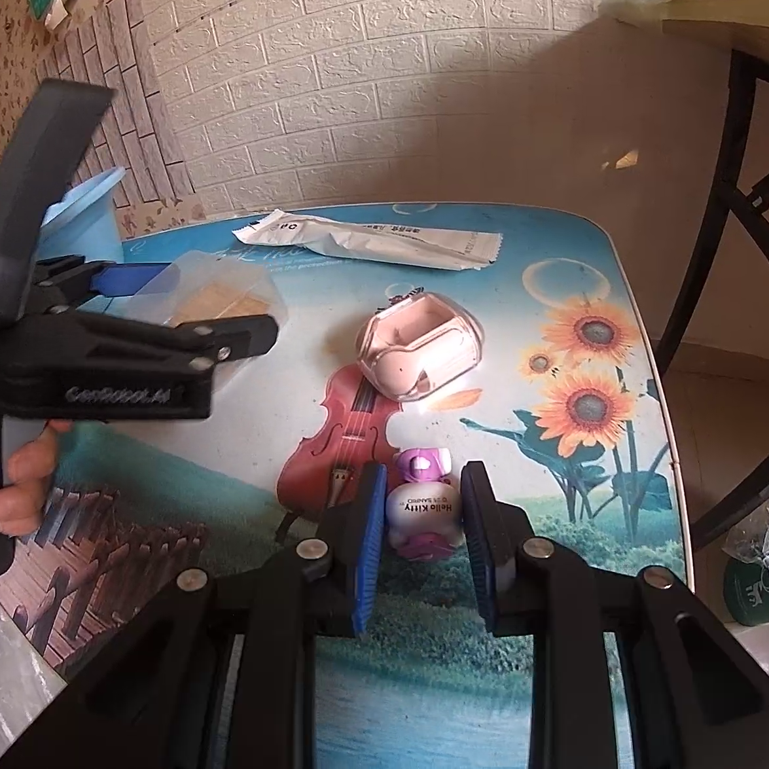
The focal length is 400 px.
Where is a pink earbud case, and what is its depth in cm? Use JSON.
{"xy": [417, 354], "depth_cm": 14.1}
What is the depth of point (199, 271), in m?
0.199
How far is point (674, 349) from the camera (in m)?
0.669
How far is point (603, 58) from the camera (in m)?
0.424
